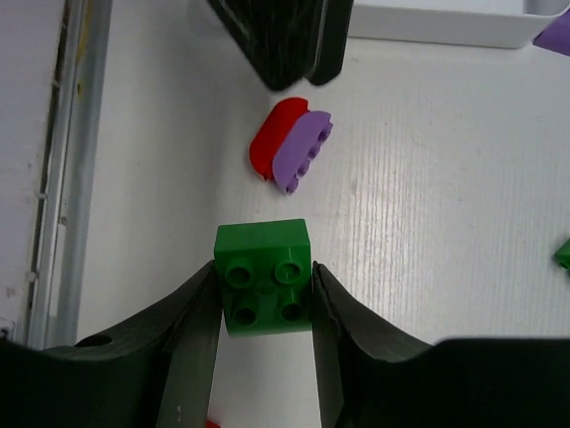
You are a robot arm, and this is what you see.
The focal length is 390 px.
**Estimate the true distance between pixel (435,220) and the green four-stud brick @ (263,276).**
Roughly 0.215 m in a straight line.

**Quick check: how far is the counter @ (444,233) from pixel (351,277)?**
Approximately 0.080 m.

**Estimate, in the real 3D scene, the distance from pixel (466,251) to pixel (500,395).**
Close to 0.295 m.

